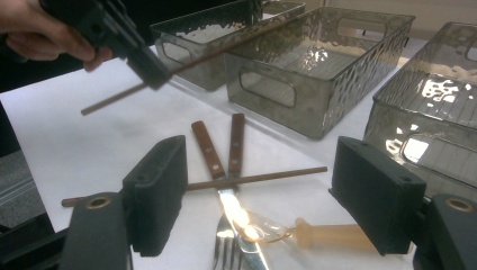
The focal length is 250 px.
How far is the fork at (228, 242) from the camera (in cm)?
19.6
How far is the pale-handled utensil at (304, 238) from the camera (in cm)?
18.3
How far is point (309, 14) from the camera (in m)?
0.431
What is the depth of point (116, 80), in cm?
44.3
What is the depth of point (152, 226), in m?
0.068
